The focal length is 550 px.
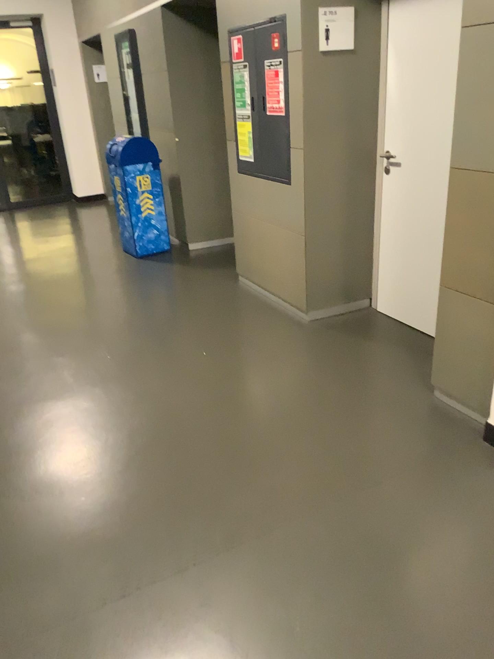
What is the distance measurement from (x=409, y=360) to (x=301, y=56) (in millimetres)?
1758

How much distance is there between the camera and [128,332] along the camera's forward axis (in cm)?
360

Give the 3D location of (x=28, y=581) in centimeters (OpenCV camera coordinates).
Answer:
(-71, 85, 179)

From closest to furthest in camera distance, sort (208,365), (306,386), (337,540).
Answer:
1. (337,540)
2. (306,386)
3. (208,365)

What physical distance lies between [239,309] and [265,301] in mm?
216

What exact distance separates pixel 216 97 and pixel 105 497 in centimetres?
397

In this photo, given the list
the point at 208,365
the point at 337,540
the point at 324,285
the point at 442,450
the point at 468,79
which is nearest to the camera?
the point at 337,540

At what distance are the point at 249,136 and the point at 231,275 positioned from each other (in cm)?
128

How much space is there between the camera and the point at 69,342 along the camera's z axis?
3.52 m

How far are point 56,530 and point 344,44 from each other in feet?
9.19

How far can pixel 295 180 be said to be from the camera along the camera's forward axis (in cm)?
326

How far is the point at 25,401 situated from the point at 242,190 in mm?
2068

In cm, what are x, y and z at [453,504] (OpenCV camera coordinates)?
(75, 66, 198)

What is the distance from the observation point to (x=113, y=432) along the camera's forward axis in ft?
8.38

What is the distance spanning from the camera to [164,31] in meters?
4.67

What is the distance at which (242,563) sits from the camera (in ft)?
5.88

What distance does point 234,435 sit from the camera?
2.47 m

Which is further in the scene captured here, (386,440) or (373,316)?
(373,316)

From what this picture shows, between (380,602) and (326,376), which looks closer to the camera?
(380,602)

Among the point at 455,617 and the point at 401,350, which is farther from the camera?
the point at 401,350

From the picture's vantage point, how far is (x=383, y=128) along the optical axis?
128 inches

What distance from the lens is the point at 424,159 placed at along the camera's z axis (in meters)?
2.96

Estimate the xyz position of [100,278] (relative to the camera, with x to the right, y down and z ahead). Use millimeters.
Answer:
(-1261, -383, 4723)
